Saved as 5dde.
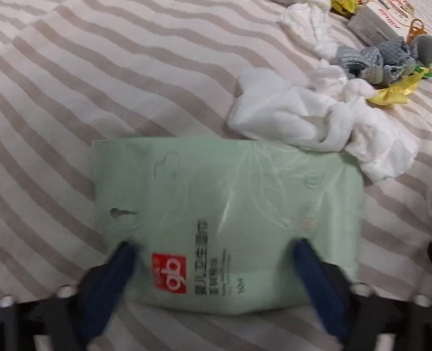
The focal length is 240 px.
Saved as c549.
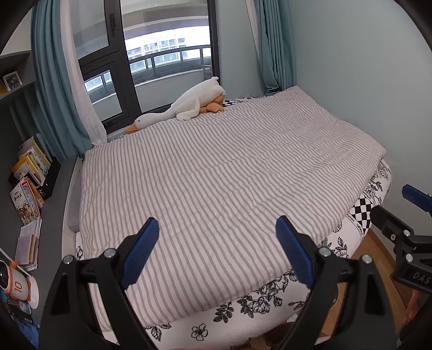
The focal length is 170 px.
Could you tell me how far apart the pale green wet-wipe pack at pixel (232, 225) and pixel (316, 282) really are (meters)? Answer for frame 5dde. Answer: 0.043
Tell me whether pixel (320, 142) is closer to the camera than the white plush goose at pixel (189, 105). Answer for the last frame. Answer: Yes
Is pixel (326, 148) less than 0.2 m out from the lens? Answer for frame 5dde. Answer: Yes
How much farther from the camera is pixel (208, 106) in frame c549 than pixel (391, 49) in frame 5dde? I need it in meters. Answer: 1.024
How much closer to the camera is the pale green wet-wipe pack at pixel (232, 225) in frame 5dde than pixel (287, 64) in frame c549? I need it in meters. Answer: 1.067
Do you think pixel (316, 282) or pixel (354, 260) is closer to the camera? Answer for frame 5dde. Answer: pixel (316, 282)
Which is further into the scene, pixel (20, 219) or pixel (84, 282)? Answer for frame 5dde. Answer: pixel (20, 219)
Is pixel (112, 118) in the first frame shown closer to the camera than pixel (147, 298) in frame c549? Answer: Yes
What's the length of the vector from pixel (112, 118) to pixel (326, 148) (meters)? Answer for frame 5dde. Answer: 0.118
